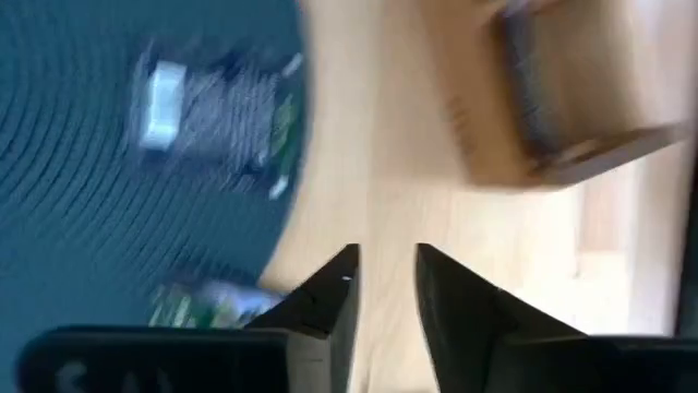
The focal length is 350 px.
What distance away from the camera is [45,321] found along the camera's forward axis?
15.7cm

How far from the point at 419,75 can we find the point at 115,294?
189 mm

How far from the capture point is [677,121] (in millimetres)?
245

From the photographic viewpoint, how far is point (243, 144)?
17.3cm

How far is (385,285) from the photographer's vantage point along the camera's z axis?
0.20m

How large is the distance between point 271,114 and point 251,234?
0.06 m

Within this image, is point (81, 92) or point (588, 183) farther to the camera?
point (588, 183)

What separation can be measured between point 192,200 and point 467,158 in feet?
0.47

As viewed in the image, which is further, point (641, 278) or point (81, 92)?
point (641, 278)

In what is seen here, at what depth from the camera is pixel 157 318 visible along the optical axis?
0.17 meters

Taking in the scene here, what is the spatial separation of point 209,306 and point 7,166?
0.346 ft

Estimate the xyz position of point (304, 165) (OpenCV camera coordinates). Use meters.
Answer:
(-0.024, -0.018, 0.182)

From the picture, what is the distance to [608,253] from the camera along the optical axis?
0.775 ft

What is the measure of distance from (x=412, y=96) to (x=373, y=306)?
11.8 centimetres

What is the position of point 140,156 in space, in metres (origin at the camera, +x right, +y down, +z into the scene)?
(-0.098, -0.020, 0.163)

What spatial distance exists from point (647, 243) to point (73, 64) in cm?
35.4

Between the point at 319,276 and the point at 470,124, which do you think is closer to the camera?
the point at 319,276

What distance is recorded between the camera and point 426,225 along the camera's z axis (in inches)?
7.94

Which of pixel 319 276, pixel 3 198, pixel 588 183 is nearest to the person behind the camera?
pixel 319 276

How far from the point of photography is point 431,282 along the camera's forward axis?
0.09 meters

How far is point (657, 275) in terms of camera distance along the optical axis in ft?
0.82

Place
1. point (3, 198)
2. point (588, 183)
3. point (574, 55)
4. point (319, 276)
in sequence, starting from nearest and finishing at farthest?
point (319, 276)
point (3, 198)
point (574, 55)
point (588, 183)

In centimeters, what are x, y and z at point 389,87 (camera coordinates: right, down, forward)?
(2.1, -6.1, 19.2)
